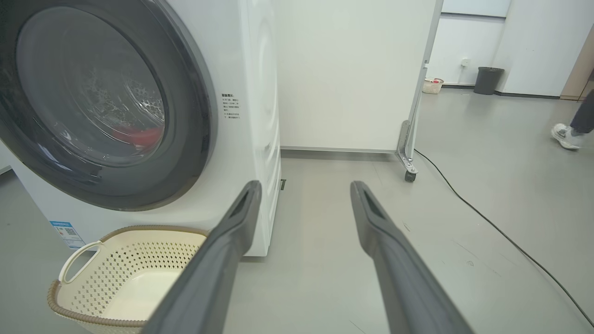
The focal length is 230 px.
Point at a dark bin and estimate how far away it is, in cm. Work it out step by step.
Position in the image: (490, 80)
Edges: (486, 94), (491, 67)
Span in the image = √((491 - 486)² + (94 - 67)²) = 27 px
True span ≈ 26.5 cm
Depth = focal length × true span / span in the image = 230 × 26.5 / 27 = 225.7 cm
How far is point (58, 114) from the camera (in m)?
0.445
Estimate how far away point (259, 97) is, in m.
0.471
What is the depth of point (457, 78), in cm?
258.9
